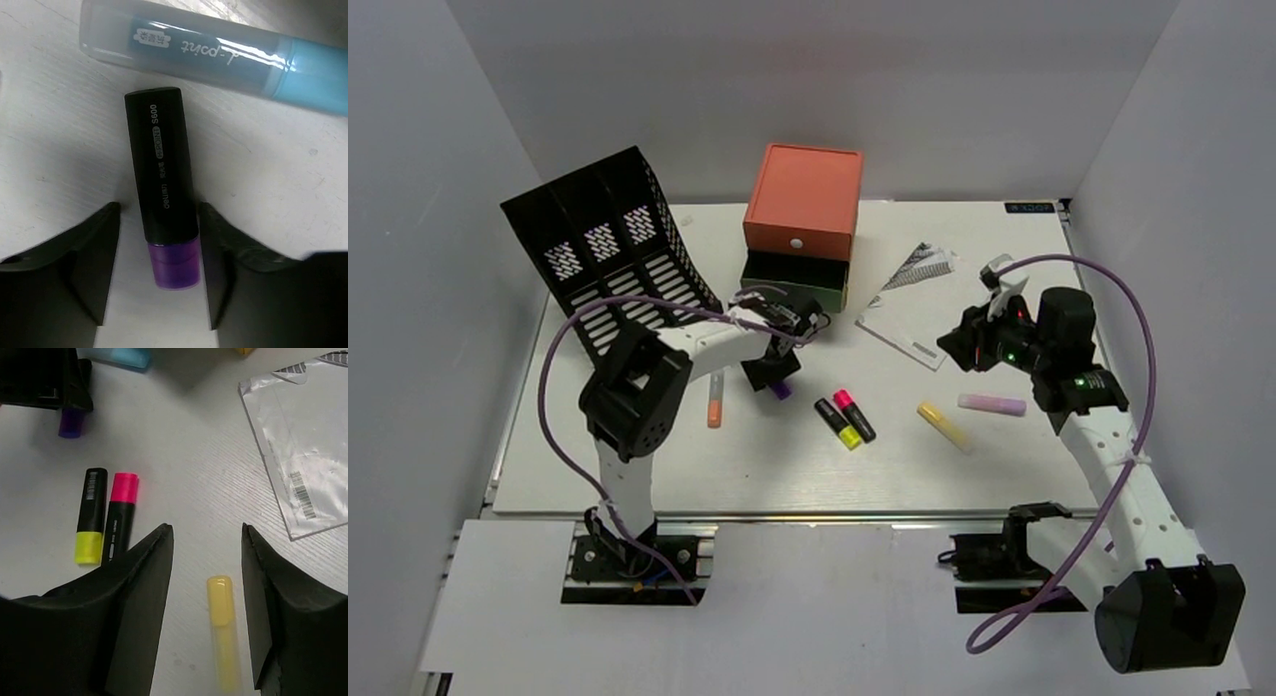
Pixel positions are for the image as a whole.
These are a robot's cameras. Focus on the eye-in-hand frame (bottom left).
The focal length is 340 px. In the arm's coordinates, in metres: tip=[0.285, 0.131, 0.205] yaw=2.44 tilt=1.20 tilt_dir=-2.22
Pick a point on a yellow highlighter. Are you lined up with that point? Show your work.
Yellow highlighter: at (222, 627)
Spot straight below the gripper: (242, 571)
Error right in the image ~ -0.018 m
Error up in the image ~ -0.052 m
Image right, in the arm's axes = (cos(yaw), sin(yaw)) = (cos(2.44), sin(2.44)) = (-0.764, 0.645)
Image up, in the arm's axes = (-sin(yaw), cos(yaw)) = (-0.645, -0.764)
Move = error right * image right + error up * image up = -0.018 * (-0.764, 0.645) + (-0.052) * (-0.645, -0.764) = (0.047, 0.028) m
Target = tip + move = (0.285, 0.131) + (0.047, 0.028) = (0.332, 0.159) m
Length of the move = sqrt(0.047**2 + 0.028**2) = 0.055 m
Lined up (within 0.02 m)? 0.055 >= 0.02, so no
